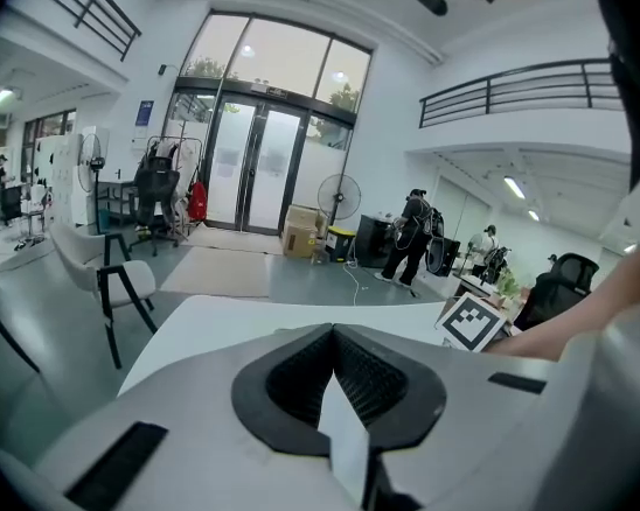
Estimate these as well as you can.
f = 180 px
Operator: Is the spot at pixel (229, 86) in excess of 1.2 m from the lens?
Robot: yep
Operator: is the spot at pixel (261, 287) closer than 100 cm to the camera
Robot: nope
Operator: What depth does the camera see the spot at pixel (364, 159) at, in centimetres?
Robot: Somewhere near 304.7 cm.
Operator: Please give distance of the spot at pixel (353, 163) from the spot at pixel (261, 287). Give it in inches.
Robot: About 107.8 in apart.
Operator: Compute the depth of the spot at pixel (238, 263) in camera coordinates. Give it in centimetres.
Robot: Estimated at 214.8 cm.
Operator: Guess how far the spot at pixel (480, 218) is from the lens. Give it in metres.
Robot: Somewhere near 4.450 m.
